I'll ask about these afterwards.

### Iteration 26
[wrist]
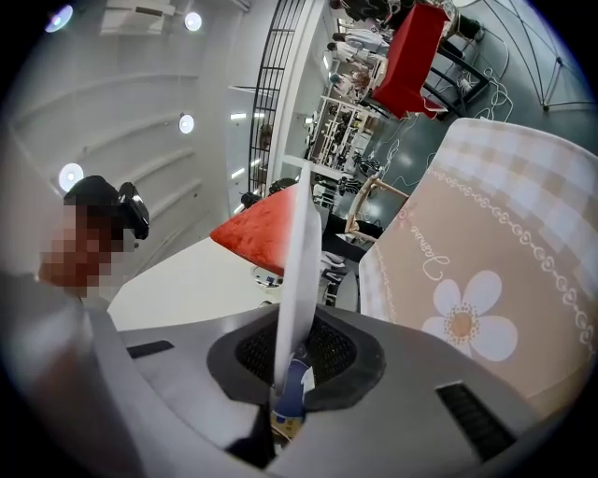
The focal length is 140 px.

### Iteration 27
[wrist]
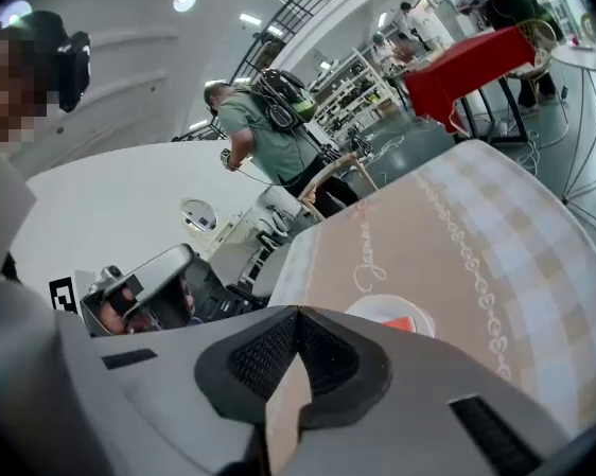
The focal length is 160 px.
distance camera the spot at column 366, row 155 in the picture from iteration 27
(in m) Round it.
2.2 metres from the camera.
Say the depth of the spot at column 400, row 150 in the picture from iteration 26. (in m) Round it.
About 1.6 metres.
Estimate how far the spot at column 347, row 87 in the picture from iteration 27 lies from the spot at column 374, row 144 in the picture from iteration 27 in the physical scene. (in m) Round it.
About 1.8 metres, straight-line.
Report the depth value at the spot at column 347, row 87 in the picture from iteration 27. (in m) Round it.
2.7 metres from the camera.
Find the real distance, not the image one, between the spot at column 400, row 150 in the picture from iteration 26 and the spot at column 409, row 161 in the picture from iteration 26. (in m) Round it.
approx 0.4 metres
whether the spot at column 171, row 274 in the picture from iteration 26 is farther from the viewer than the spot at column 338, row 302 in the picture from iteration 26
yes
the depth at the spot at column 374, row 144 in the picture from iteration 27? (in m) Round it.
Roughly 2.3 metres from the viewpoint.
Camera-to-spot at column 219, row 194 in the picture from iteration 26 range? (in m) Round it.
About 5.4 metres.
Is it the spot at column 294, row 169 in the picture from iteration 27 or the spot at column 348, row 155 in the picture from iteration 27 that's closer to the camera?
It's the spot at column 348, row 155 in the picture from iteration 27.
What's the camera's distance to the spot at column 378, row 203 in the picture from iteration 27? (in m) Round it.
It's roughly 0.4 metres from the lens.
